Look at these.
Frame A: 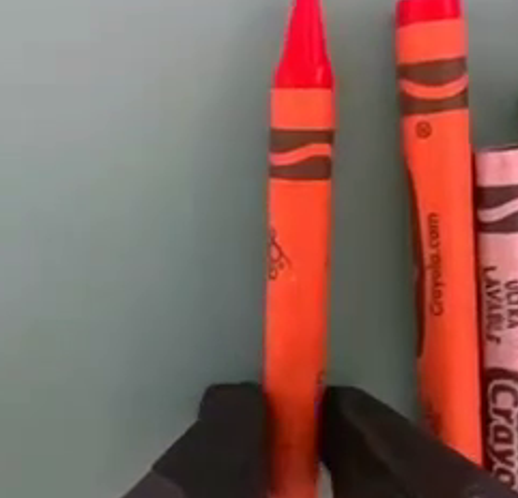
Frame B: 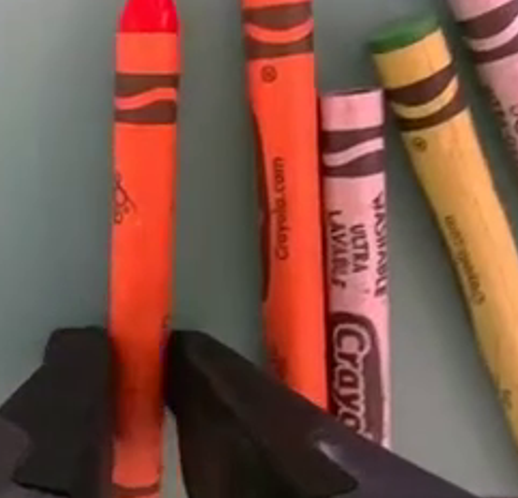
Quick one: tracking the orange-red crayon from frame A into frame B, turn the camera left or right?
left

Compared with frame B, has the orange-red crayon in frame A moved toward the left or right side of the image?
right

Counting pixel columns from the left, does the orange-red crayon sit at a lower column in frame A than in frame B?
no

